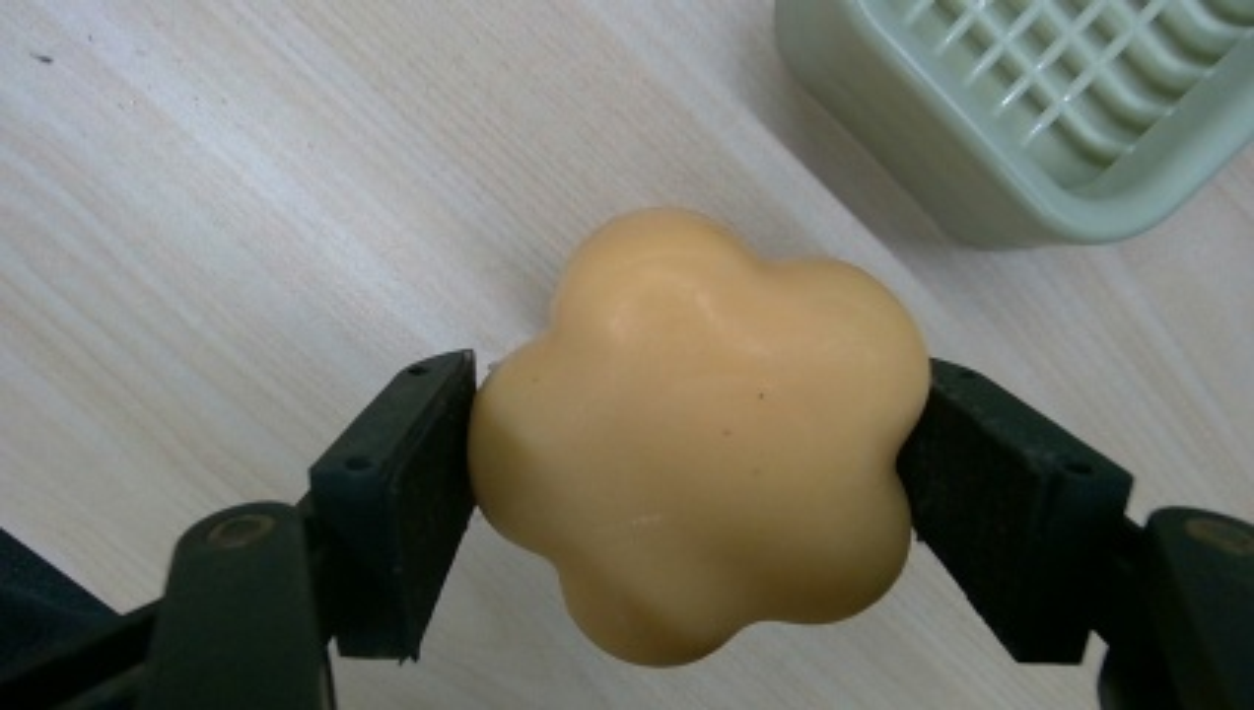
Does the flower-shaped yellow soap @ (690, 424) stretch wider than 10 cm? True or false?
False.
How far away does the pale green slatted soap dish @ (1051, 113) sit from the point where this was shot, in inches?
5 in.
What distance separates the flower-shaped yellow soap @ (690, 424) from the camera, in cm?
7 cm.
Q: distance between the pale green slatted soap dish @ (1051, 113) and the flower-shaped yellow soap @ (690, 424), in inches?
5 in.
